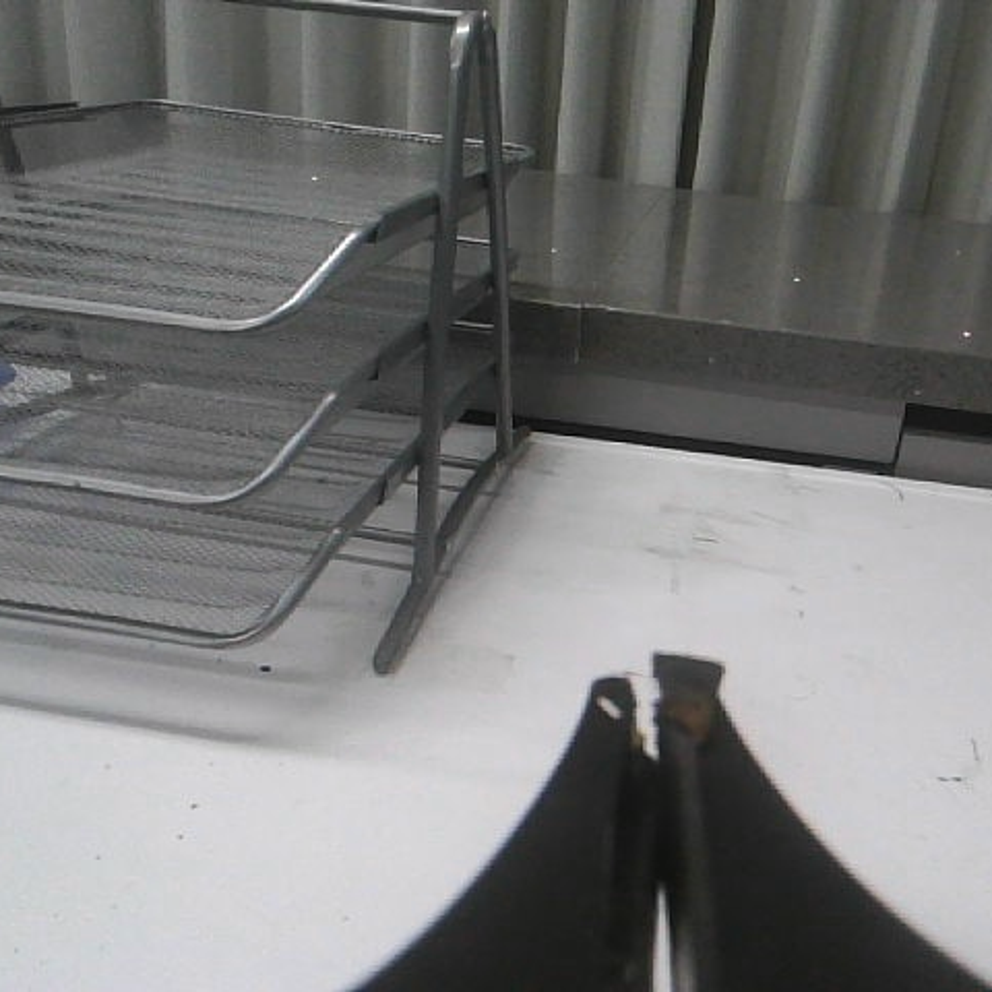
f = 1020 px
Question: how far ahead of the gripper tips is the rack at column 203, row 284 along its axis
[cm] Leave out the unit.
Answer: 30.1

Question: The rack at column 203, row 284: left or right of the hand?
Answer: left

